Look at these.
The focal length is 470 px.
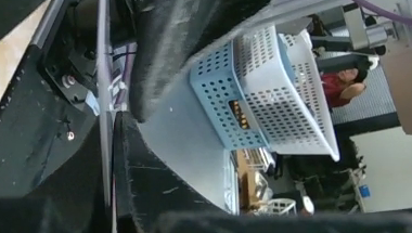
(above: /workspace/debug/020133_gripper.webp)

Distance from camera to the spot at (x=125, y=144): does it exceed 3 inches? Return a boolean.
true
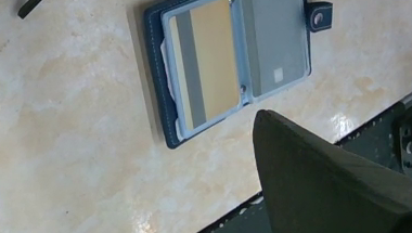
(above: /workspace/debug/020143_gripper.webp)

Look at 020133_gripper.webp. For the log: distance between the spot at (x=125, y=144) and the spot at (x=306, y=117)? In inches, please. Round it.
approx. 30 inches
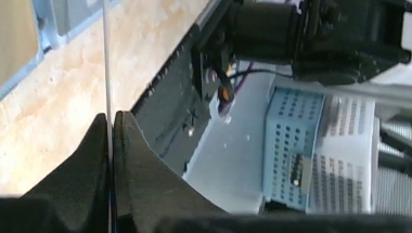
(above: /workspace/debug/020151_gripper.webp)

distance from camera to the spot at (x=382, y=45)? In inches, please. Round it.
approx. 16 inches
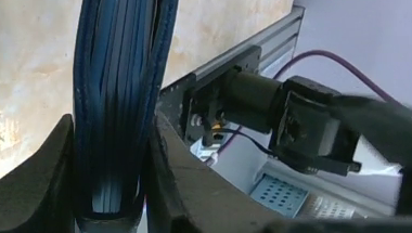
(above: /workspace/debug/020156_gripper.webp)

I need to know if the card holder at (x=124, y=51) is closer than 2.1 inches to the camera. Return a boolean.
false
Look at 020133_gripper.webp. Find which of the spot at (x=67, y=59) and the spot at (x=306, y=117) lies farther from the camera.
the spot at (x=306, y=117)
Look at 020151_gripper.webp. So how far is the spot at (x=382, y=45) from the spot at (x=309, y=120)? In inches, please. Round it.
approx. 16 inches
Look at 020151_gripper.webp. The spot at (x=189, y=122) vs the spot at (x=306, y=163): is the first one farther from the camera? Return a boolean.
false
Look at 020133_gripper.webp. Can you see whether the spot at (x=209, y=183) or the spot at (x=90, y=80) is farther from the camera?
the spot at (x=209, y=183)
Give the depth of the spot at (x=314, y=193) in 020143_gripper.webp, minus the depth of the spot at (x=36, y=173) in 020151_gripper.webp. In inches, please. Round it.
-4 inches
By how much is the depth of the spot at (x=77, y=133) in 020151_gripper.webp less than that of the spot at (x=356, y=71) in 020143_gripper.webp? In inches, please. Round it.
9 inches
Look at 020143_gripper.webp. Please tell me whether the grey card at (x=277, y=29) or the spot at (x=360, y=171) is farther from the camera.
the grey card at (x=277, y=29)
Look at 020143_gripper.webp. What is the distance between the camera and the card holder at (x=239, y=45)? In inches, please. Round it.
approx. 14 inches
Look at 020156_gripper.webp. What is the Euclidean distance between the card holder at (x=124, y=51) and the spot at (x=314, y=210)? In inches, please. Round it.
approx. 32 inches
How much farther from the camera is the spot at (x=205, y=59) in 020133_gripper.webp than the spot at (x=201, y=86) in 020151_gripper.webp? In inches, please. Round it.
18 inches
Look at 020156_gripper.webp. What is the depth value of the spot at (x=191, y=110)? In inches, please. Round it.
approx. 19 inches
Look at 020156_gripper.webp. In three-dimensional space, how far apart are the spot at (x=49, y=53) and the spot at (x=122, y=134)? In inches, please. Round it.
approx. 7 inches
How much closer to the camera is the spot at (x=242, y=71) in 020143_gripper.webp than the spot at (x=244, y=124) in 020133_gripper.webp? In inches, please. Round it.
21 inches
